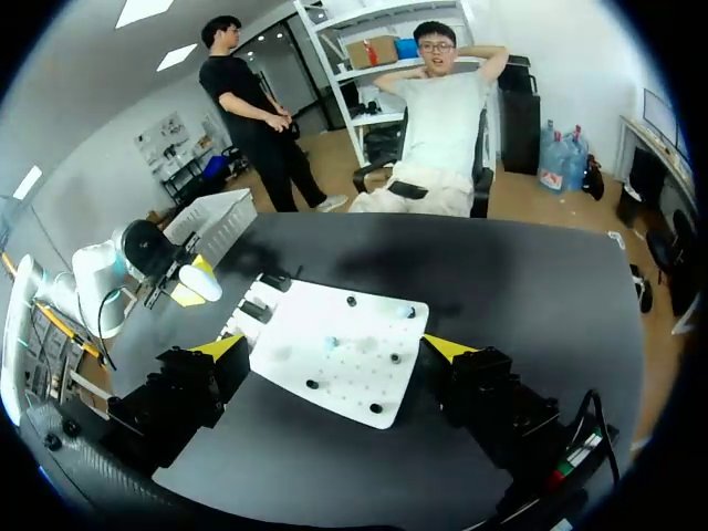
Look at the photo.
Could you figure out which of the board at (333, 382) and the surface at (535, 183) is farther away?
The surface at (535, 183)
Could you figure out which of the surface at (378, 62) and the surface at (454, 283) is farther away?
The surface at (378, 62)
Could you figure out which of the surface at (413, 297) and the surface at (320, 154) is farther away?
The surface at (320, 154)
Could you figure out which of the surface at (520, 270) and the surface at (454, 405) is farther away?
The surface at (520, 270)
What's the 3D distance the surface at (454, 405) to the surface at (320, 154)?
318.8 centimeters
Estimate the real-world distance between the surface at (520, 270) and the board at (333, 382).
28.9 centimeters
